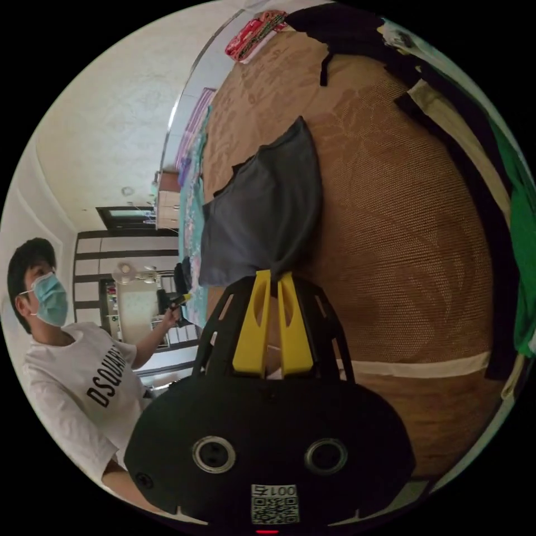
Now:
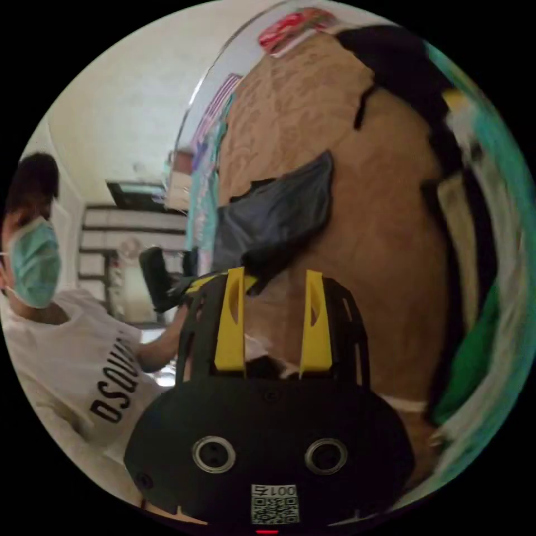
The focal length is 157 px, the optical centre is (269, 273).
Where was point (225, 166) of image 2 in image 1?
[208, 169]
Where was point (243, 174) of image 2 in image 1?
[225, 167]
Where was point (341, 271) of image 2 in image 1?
[343, 204]
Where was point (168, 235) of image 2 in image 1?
[160, 256]
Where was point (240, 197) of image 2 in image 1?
[225, 188]
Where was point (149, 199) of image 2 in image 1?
[140, 221]
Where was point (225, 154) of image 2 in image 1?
[208, 159]
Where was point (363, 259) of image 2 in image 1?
[363, 183]
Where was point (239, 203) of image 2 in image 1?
[223, 193]
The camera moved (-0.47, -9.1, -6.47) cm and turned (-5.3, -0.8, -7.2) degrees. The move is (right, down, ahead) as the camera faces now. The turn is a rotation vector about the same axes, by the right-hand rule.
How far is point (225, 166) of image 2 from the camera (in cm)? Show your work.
In image 1: (208, 169)
Lens distortion: too large to triangulate
Depth by eye ≈ 74.1 cm
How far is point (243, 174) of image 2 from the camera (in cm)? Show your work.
In image 1: (225, 167)
Lens distortion: too large to triangulate
Depth by eye ≈ 55.7 cm
